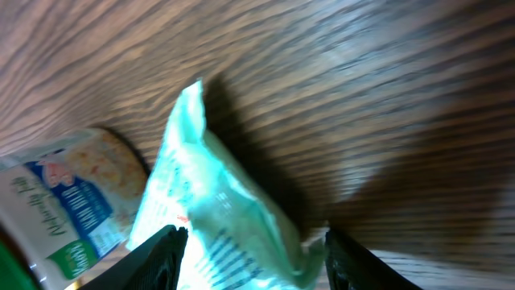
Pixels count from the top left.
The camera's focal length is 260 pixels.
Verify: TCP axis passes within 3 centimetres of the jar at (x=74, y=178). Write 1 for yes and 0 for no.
0
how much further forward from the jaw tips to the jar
2.5 centimetres
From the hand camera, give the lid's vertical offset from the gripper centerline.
down: 1.1 centimetres
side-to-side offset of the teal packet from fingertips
left: 0.3 centimetres
